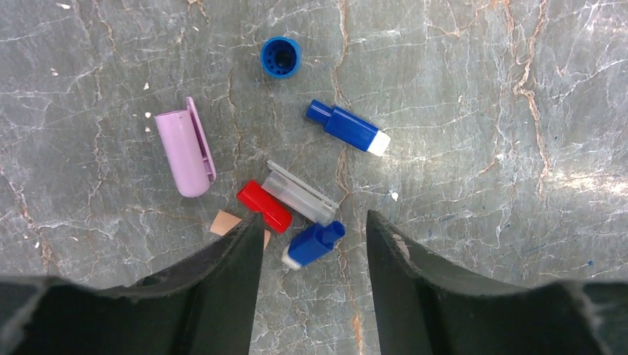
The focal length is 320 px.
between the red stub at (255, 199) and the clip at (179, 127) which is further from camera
the red stub

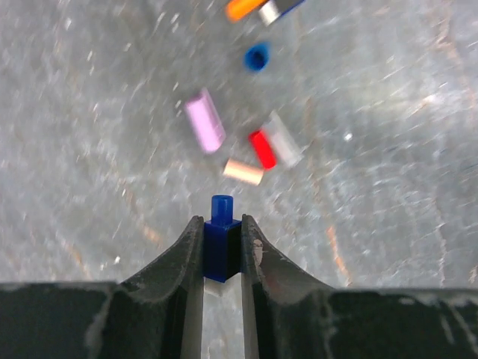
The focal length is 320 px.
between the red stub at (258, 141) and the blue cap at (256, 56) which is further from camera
the red stub

